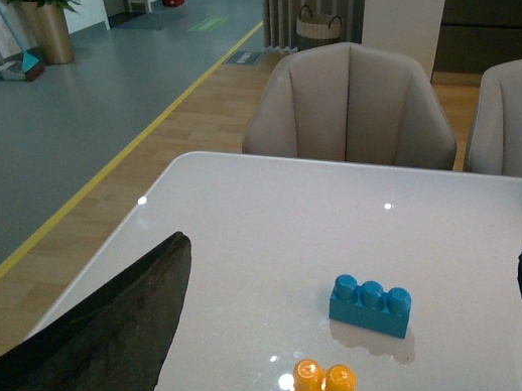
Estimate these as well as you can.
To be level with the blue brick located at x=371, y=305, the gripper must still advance 24 centimetres.
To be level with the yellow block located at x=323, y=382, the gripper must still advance 15 centimetres.
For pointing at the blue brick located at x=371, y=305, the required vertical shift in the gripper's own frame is down.
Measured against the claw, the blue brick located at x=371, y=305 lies right.
